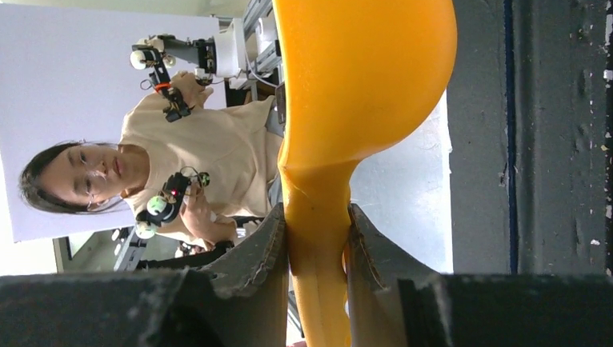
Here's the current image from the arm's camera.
Question: Could you tell me how far apart pixel (564, 96) and pixel (253, 25) really are (mm)?
Answer: 732

Question: Pixel (172, 27) — depth (mm)?
Answer: 1688

Question: So how far away from us is pixel (253, 25) in this picture (mm)?
Answer: 805

Question: In the actual world, pixel (20, 236) is how far from pixel (188, 46) (mm)?
Answer: 1229

Question: Depth to pixel (20, 236), please. Give it in mm.
Answer: 1481

Question: I'd like to know the distance between pixel (566, 227) and pixel (484, 206). Give it in mm.
Answer: 60

Question: From where the camera sits, does pixel (566, 227) lie nearer than pixel (188, 46)?
Answer: Yes

Question: Please tell me whether pixel (564, 96) or pixel (484, 206) is farther from the camera.
Answer: pixel (484, 206)

